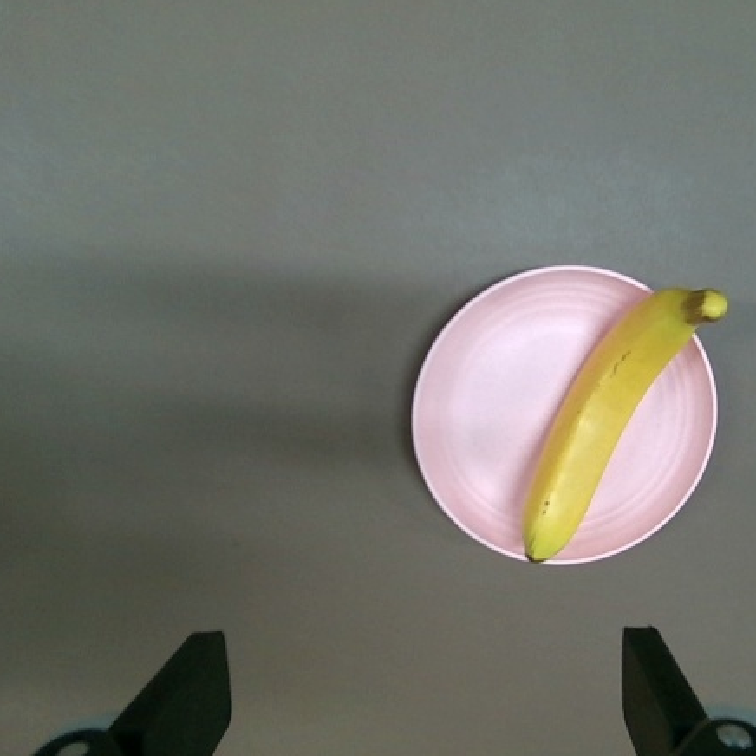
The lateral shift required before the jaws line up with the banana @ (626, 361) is 4 inches to the right.
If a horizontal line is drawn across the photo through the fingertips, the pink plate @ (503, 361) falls above it.
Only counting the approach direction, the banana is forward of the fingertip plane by 10 inches.
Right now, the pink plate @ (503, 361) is 11 inches from the gripper tips.
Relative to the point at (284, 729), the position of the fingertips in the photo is higher.
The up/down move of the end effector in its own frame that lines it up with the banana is 2 inches up.
